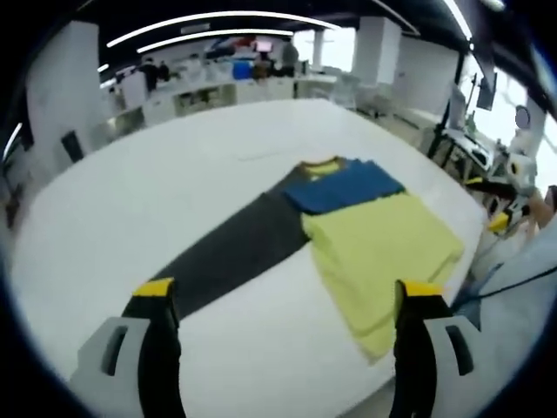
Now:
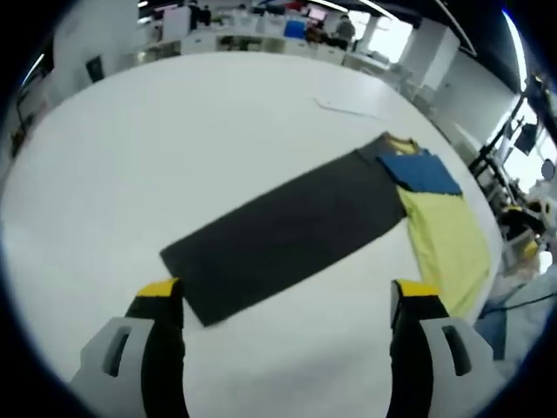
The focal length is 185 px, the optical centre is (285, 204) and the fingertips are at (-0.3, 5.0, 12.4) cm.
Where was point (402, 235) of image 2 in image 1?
[303, 259]
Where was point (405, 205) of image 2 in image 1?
[306, 230]
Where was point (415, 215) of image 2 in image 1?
[318, 237]
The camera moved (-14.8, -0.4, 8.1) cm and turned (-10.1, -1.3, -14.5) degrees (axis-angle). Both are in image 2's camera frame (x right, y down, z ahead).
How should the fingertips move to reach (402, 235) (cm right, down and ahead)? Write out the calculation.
Same point in image 1: (303, 259)
Lens distortion: too large to triangulate
Estimated depth ~ 22.5 cm
Right of the camera ~ 16.8 cm
Down from the camera ~ 4.5 cm
Offset = (right, down, depth) - fingertips = (16.8, 4.5, 22.5) - (-0.3, 5.0, 12.4) = (17.1, -0.5, 10.1) cm
If I closed now, would that point be between the fingertips? no
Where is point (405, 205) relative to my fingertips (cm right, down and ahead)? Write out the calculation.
Same point in image 1: (306, 230)
Lens distortion: too large to triangulate
Estimated depth ~ 24.8 cm
Right of the camera ~ 18.9 cm
Down from the camera ~ 0.2 cm
Offset = (right, down, depth) - fingertips = (18.9, 0.2, 24.8) - (-0.3, 5.0, 12.4) = (19.2, -4.8, 12.4) cm
If I closed now, would that point be between the fingertips? no
